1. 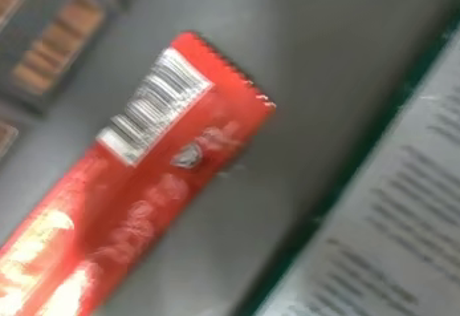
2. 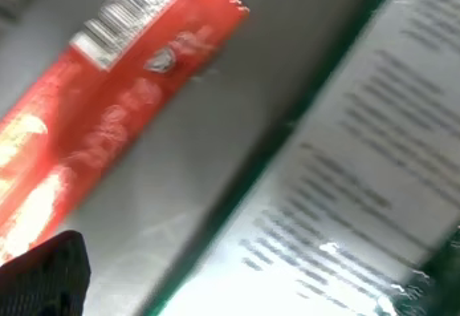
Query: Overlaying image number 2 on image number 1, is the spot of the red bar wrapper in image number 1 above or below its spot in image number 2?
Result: below
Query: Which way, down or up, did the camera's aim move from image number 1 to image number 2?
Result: down
